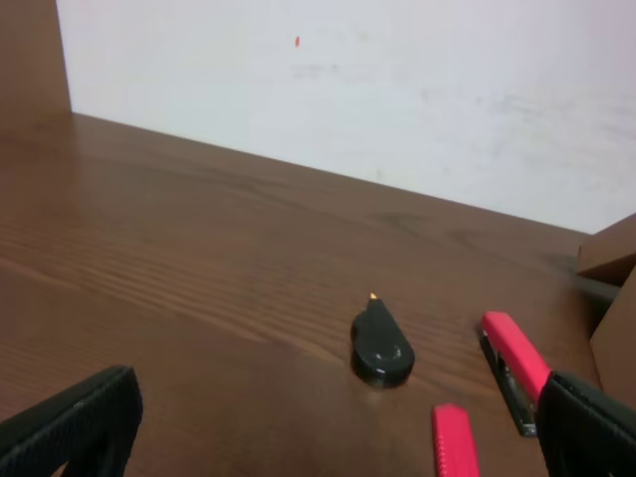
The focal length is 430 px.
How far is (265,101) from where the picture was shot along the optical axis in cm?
61.4

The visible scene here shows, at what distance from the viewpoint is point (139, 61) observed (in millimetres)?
632

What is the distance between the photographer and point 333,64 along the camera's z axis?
0.565 meters

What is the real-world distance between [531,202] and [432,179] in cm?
14.1

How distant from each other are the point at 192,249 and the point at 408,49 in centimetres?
35.8

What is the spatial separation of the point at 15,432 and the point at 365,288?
35.9 centimetres

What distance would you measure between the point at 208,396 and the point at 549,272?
1.302ft

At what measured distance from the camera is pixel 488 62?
517 millimetres

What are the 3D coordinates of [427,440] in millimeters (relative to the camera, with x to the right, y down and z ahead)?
(72, 133, 279)

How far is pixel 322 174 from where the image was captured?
63.3 centimetres

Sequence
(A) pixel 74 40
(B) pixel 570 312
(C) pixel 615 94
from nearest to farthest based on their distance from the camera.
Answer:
(B) pixel 570 312 → (C) pixel 615 94 → (A) pixel 74 40

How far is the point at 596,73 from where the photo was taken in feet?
1.616

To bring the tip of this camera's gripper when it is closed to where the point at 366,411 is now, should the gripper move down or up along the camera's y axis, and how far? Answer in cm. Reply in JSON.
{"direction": "down", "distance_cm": 8.5}

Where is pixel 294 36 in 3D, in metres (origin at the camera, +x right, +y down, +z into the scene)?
(-0.030, -0.263, 0.561)

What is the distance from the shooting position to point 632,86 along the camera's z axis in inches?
19.25

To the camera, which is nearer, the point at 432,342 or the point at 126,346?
the point at 126,346

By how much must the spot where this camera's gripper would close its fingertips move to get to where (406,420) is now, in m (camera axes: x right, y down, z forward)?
(0.057, 0.091, 0.195)

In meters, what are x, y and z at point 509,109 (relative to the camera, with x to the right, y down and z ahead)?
(0.244, -0.165, 0.537)

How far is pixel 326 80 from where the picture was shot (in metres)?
0.578

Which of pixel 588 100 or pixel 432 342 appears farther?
pixel 588 100

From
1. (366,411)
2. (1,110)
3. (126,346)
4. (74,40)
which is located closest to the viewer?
(366,411)

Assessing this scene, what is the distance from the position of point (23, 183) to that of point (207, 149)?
240 millimetres

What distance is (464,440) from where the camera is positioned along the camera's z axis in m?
0.273

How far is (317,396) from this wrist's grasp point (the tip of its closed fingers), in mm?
217

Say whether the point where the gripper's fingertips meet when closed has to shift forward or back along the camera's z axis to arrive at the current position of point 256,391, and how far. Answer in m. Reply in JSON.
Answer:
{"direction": "forward", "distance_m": 0.201}

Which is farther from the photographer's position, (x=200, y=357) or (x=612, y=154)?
(x=612, y=154)

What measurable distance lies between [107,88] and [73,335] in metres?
0.482
